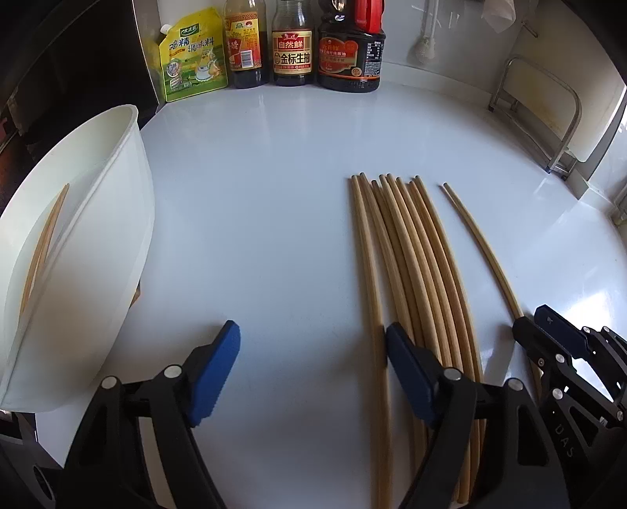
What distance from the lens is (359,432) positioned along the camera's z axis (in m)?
0.096

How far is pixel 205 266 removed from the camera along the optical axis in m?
0.142

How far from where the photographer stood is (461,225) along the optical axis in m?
0.162

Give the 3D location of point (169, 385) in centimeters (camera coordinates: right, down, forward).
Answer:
(-4.9, 4.2, 6.4)

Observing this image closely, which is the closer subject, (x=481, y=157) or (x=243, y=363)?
(x=243, y=363)

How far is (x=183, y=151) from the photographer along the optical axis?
0.212 m

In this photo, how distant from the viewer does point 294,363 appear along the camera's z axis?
0.377ft

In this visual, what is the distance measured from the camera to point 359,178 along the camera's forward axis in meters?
0.182

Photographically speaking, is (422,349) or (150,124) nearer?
(422,349)

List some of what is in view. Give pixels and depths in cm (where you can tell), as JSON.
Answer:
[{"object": "yellow seasoning pouch", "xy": [193, 59]}, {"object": "metal rack", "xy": [548, 113]}, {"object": "white container", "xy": [129, 187], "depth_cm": 10.1}]

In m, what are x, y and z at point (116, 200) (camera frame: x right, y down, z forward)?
(-0.100, -0.032, 0.089)

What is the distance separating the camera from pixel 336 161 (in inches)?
7.69

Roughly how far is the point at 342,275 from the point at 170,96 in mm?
452

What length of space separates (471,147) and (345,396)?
30.7cm

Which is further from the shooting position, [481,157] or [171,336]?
[481,157]

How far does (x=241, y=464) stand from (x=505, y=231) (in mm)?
256

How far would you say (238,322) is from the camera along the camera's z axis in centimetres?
12.5

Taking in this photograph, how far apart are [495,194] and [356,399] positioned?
0.230 meters
